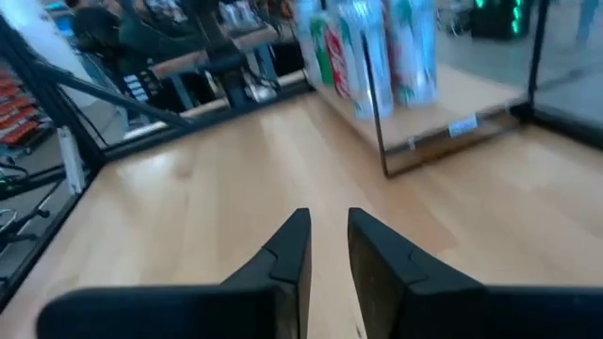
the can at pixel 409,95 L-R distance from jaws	139 mm right.
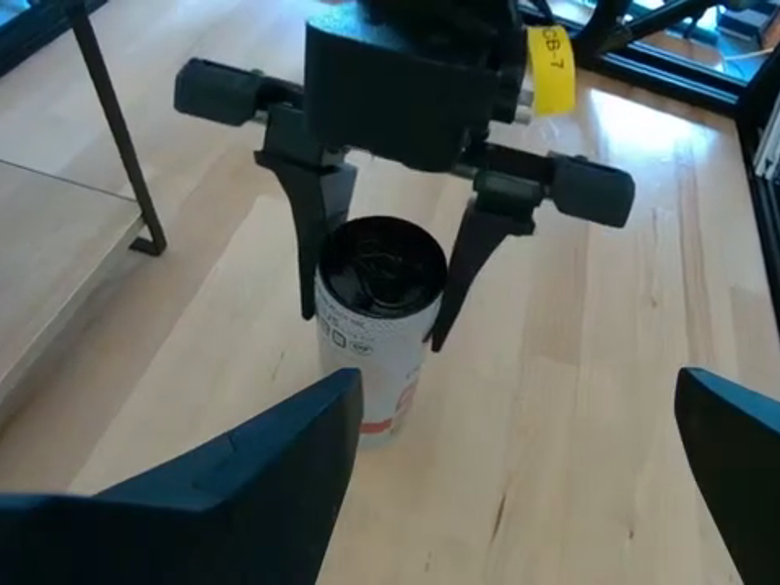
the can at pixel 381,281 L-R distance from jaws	47 mm left.
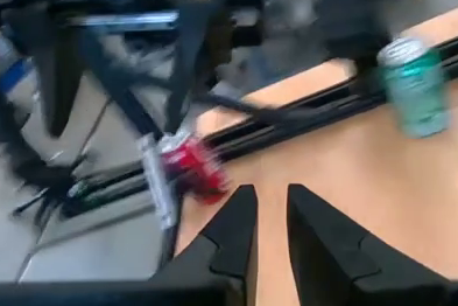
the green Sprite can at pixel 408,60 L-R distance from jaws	190 mm right.
